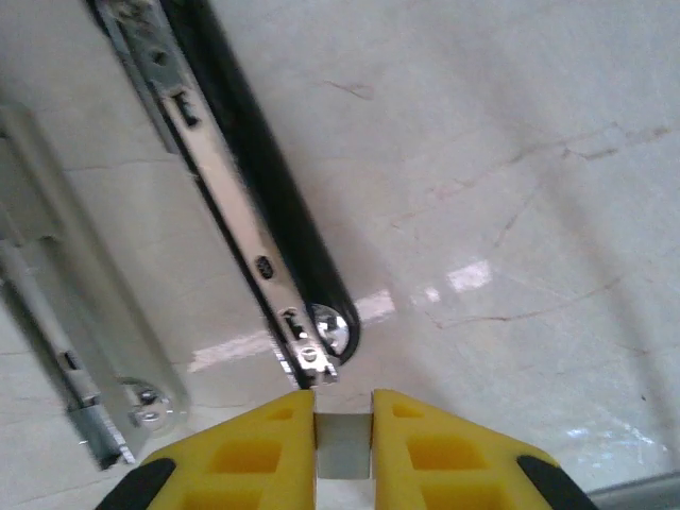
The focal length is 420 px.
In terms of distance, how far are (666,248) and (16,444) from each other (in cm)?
31.4

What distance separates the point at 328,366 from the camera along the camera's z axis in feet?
0.53

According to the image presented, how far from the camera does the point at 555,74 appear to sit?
0.14 meters

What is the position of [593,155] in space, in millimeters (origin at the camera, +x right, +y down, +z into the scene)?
(96, -38, 155)

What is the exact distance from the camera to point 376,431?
74 mm

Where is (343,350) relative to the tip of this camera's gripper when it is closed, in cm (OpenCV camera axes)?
(0.2, 0.5, 8.8)

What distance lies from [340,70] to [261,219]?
5.9 centimetres

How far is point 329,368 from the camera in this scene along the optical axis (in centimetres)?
16.2

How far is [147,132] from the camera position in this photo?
0.15 metres

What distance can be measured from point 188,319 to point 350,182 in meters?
0.09

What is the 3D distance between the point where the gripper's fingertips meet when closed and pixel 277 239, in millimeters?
70

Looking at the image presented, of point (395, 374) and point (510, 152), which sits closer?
point (510, 152)

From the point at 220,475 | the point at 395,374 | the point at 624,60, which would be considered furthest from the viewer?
the point at 395,374

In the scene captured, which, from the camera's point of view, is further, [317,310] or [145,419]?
[145,419]

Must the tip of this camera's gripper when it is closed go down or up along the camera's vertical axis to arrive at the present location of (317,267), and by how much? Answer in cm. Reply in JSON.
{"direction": "up", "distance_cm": 3.1}

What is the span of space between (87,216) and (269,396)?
0.11 metres

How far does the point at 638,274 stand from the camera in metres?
0.17

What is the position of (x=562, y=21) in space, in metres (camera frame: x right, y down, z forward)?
(0.077, -0.079, 0.139)

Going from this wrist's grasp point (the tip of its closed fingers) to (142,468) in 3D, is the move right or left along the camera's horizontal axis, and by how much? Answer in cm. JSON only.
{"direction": "left", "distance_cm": 3.0}

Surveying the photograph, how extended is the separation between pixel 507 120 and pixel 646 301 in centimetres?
10.1

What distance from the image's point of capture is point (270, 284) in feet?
0.48

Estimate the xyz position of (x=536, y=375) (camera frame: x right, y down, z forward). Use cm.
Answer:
(9.2, 5.4, 19.0)

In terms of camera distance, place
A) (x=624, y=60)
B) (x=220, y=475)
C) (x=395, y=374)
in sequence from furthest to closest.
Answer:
(x=395, y=374) → (x=624, y=60) → (x=220, y=475)

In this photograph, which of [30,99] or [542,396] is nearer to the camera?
[30,99]

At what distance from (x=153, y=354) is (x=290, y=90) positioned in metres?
0.13

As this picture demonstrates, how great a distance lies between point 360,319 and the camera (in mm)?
180

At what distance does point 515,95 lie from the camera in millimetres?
147
